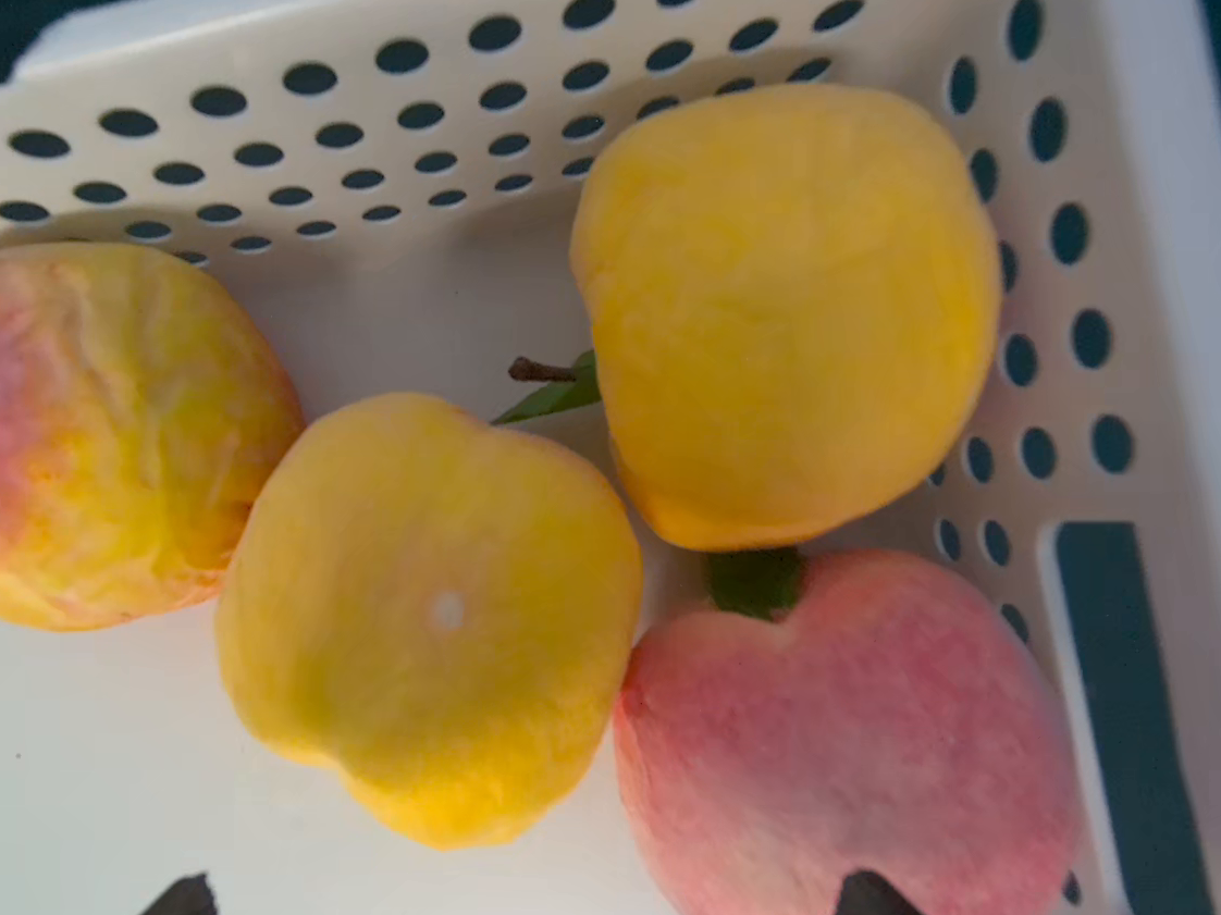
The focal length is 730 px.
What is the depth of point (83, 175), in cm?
12.9
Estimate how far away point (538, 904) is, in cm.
17.7
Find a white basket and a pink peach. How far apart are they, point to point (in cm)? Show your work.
White basket: pixel (259, 125), depth ≈ 12.4 cm
Pink peach: pixel (846, 761), depth ≈ 11.5 cm
Offset across the image ≈ 13.6 cm
Depth offset = 12.4 − 11.5 = 0.9 cm
Straight-line distance = √(offset across the image² + depth offset²) = √(13.6² + 0.9²) = 13.6 cm
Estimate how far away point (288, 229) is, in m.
0.156
